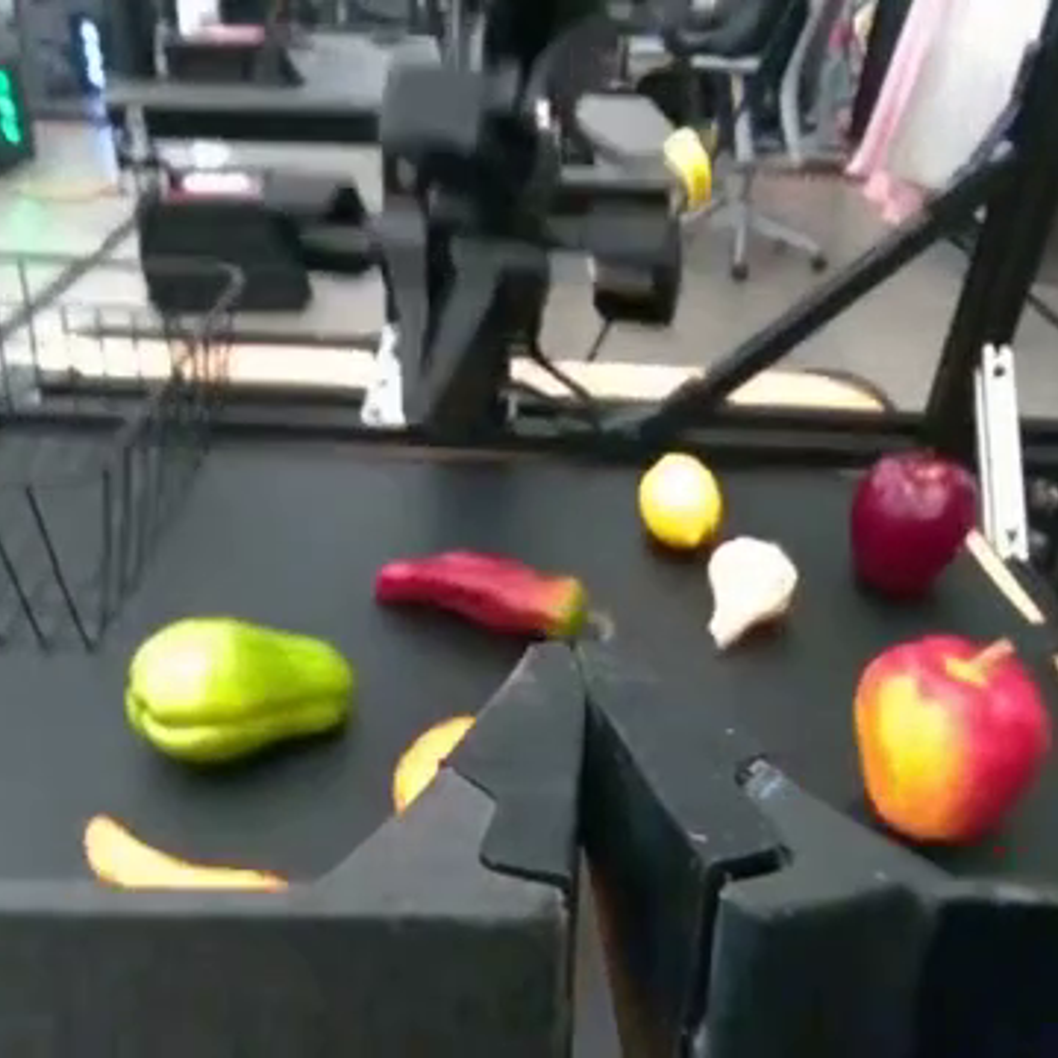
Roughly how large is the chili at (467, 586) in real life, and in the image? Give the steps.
Physical size ≈ 12.0 cm
Edges: (384, 565), (583, 616)
Apparent size = √((583 - 384)² + (616 - 565)²) = 205 px
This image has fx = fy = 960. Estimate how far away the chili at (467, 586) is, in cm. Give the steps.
Distance from the camera = focal length · physical size / apparent size = 960 · 12.0 / 205 = 56.2 cm
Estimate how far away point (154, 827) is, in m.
0.420
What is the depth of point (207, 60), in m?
1.199
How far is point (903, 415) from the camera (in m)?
0.758
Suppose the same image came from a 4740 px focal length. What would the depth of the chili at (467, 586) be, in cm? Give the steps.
Distance from the camera = focal length · physical size / apparent size = 4740 · 12.0 / 205 = 277.5 cm
